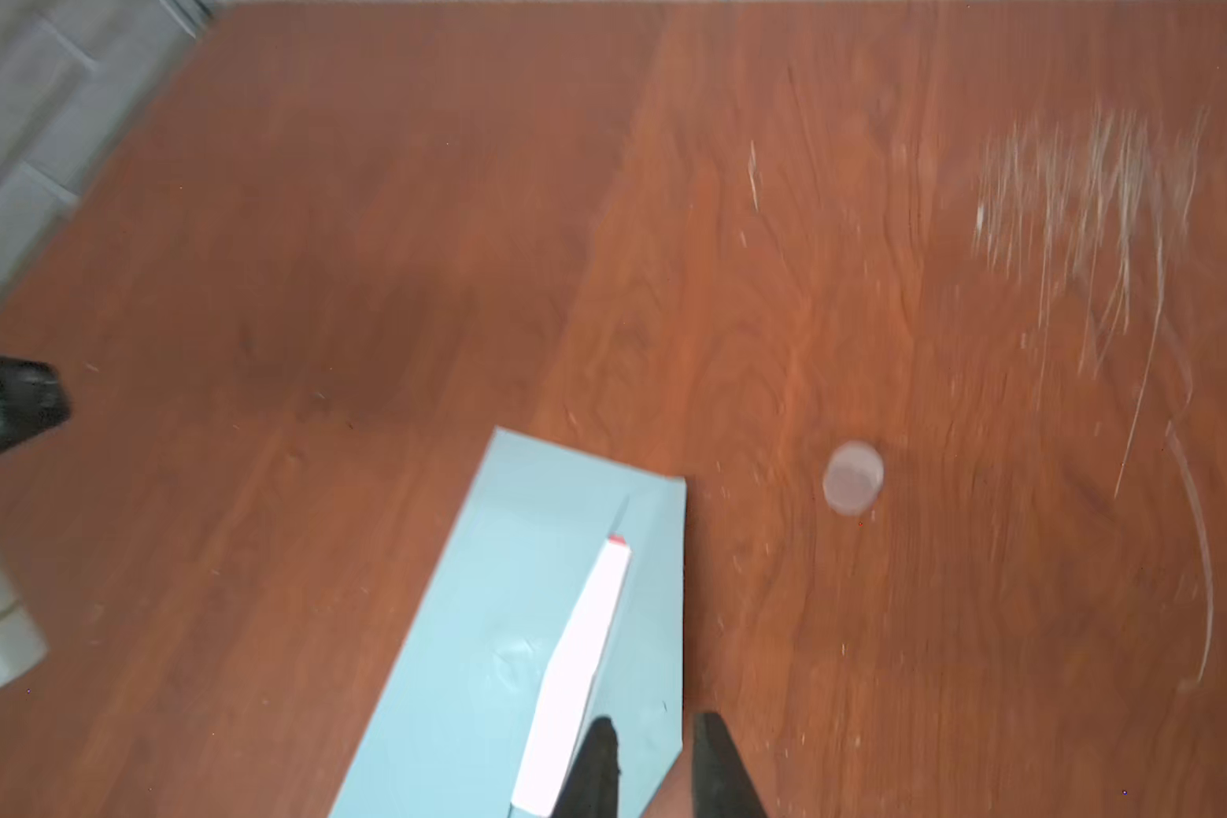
1. If you number the objects in this photo along a horizontal line so that the cap at <853, 476> gets a smaller number than the envelope, do you start counting from the left or right?
a) left
b) right
b) right
2. If the camera photo were rotated 360 degrees, which side of the envelope would the cap at <853, 476> appear on: right or left?
a) left
b) right
b) right
